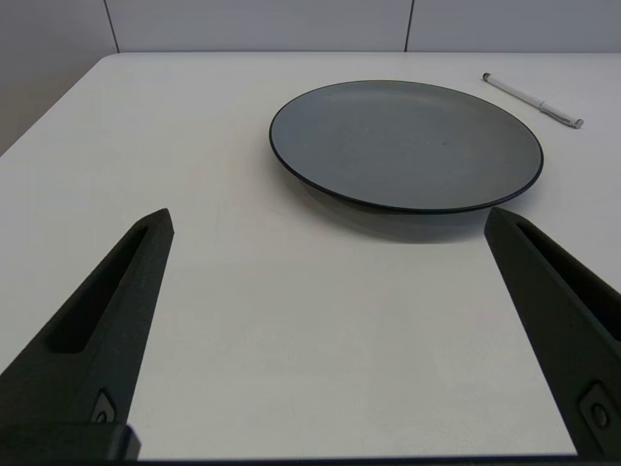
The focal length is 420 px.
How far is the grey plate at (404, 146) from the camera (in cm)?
33.6
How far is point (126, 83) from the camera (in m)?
0.505
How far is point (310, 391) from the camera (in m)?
0.207
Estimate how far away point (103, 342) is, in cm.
7.5
